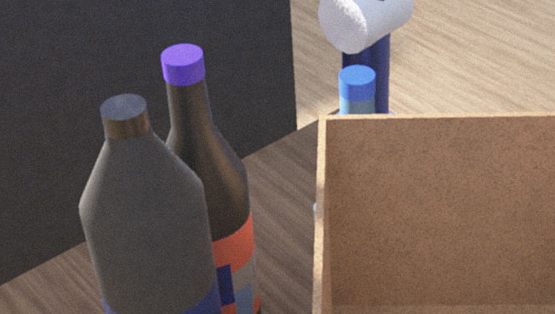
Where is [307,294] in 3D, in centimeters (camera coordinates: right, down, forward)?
(2.9, 13.3, 86.5)

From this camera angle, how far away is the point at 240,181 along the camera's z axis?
706mm

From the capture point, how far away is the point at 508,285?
0.819 meters

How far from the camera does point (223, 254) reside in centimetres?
72.4

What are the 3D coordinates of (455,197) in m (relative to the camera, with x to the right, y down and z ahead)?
(0.151, 0.034, 0.758)

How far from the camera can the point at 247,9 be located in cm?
109.7

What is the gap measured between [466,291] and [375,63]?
0.261 meters

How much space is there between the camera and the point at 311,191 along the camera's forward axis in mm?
987

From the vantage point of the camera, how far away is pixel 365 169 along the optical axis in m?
0.745

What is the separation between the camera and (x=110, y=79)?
1015mm

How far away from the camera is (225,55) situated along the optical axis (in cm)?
110.8

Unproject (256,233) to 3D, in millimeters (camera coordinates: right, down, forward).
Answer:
(-22, 80, 939)

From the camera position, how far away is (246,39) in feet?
3.669

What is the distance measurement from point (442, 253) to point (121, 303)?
0.999 ft
